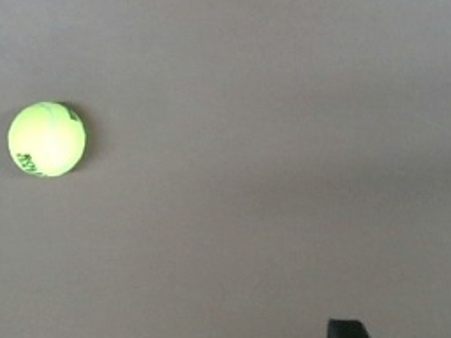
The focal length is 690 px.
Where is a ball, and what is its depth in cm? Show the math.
Pixel: (46, 132)
Endpoints: (9, 139), (85, 139)
Size in pixels = 85 − 9 = 76 px
True size ≈ 6.6 cm
Depth = focal length × true size ÷ size in pixels = 690 × 6.6 ÷ 76 = 59.9 cm
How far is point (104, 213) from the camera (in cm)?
65.7
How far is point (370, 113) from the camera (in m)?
0.648
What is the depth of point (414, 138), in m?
0.650
